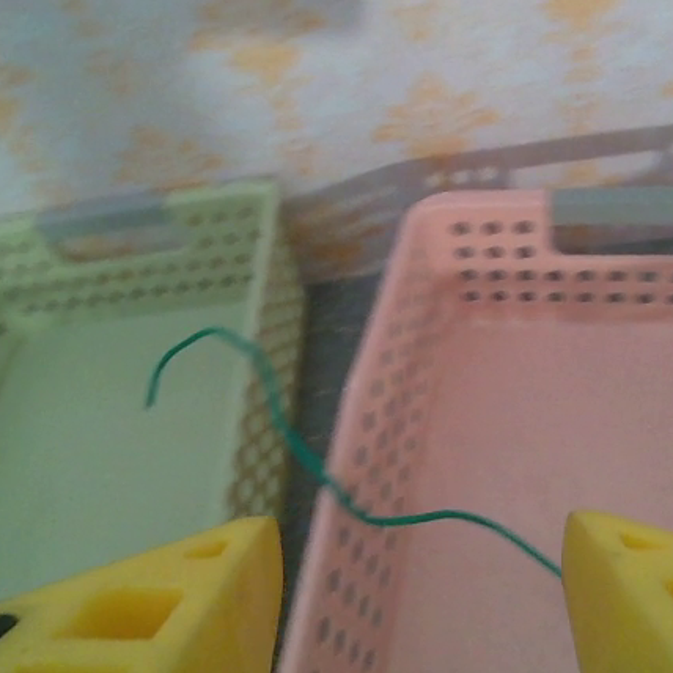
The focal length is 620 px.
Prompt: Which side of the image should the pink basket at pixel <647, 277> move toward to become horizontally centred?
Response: left

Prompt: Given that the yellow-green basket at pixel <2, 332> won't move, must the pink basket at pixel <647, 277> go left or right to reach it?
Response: left

